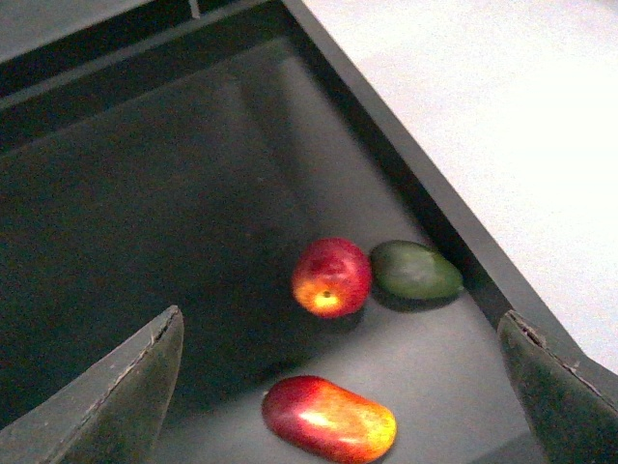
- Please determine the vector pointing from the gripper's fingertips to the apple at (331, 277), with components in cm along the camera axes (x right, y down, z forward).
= (1.3, 1.6, 26.1)
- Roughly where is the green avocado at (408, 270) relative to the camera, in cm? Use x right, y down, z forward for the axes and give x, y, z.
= (9.8, 3.3, 37.9)
